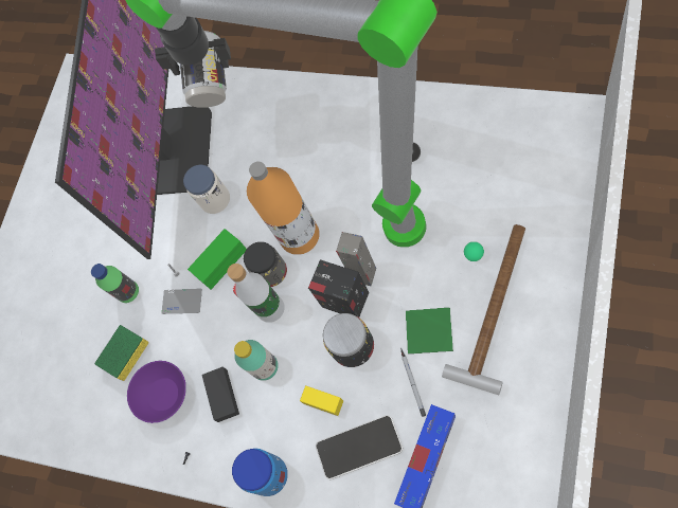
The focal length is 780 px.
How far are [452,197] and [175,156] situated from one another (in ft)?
2.092

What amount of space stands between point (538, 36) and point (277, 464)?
1672mm

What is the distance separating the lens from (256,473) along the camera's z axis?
137.5 centimetres

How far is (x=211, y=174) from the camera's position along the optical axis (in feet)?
5.316

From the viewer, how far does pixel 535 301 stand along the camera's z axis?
4.941 feet

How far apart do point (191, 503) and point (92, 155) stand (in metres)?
1.147

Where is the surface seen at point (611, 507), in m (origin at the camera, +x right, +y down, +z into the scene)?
(0.680, 0.632, 1.942)

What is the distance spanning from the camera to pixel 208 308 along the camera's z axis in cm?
163.4

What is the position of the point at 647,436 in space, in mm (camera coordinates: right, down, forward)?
(787, 465, 1984)

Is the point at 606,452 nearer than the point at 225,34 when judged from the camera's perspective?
Yes

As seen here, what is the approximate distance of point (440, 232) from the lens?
5.231ft

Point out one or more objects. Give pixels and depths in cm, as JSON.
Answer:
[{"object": "pen", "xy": [413, 384], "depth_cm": 148.5}, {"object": "monitor", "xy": [125, 124], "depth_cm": 153.6}, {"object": "block", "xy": [220, 394], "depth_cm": 153.3}, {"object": "jar", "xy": [260, 472], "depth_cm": 137.5}]

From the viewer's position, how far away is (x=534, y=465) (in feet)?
4.595

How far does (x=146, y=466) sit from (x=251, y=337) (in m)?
0.325

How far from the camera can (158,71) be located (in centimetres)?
171.6

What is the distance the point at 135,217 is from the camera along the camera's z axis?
155.0cm

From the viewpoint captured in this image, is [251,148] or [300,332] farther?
[251,148]
